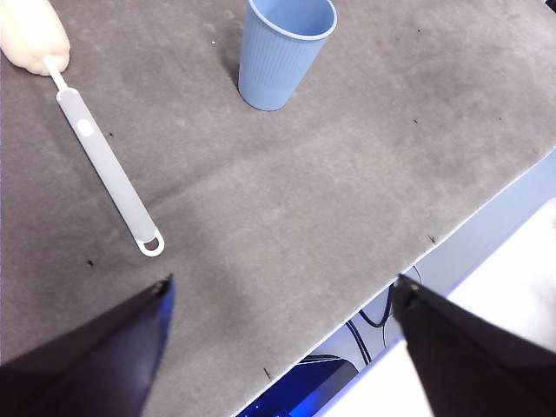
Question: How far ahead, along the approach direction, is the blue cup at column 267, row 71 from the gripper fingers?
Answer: About 26.5 cm, forward only.

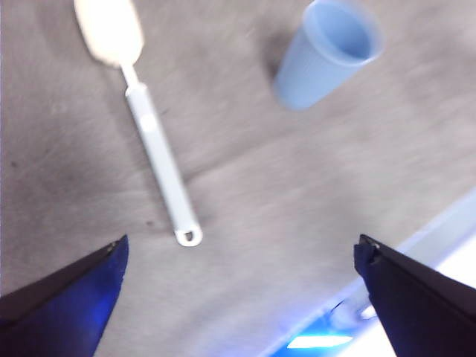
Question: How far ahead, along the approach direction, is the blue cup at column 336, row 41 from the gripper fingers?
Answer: About 28.1 cm, forward only.

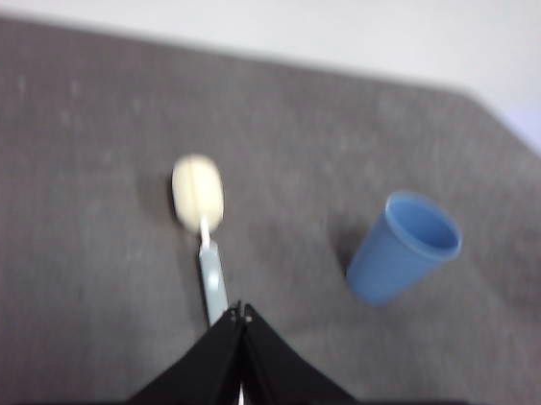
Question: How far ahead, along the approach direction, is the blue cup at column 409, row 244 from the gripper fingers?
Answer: About 26.0 cm, forward only.

